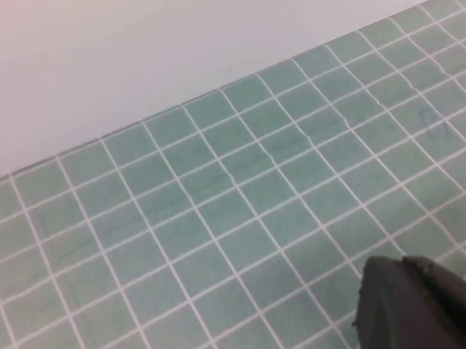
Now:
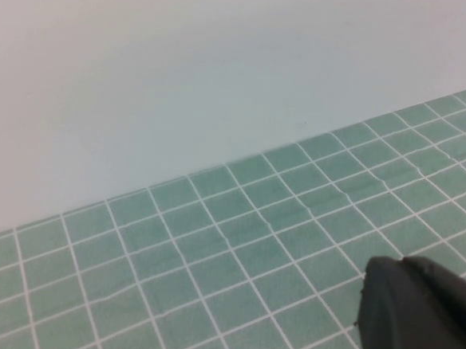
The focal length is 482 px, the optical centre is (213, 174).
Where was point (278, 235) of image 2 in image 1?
[198, 209]
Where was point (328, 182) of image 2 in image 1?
[253, 139]
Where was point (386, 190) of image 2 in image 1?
[311, 147]
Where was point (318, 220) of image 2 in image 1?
[241, 188]
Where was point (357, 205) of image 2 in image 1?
[280, 167]
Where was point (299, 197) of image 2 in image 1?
[222, 160]
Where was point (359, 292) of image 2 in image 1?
[277, 269]
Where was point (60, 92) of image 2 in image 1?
out of view
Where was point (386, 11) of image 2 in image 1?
out of view
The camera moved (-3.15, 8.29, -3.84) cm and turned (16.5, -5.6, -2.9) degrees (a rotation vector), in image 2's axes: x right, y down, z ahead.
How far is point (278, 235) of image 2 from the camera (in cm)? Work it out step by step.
Match in image 1: (198, 209)
Lens distortion: small
Without the rotation = (198, 209) rotated by (-16.5, 5.6, 2.9) degrees = (240, 356)
Disparity in y = 356 - 235 = 121 px
Pixels from centre = 356 - 174 = 182 px
Depth = (focal length * move down - pixels from centre * move ahead) / disparity = (482 * 8.29 - 182 * (-3.84)) / 121 = (3995.78 - (-698.88)) / 121 = 4694.66 / 121 = 38.8 cm
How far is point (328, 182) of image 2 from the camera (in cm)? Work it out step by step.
Match in image 1: (253, 139)
Lens distortion: small
Without the rotation = (253, 139) rotated by (-16.5, 5.6, 2.9) degrees = (301, 283)
Disparity in y = 283 - 182 = 101 px
Pixels from centre = 283 - 174 = 109 px
Depth = (focal length * move down - pixels from centre * move ahead) / disparity = (482 * 8.29 - 109 * (-3.84)) / 101 = (3995.78 - (-418.56)) / 101 = 4414.34 / 101 = 43.7 cm
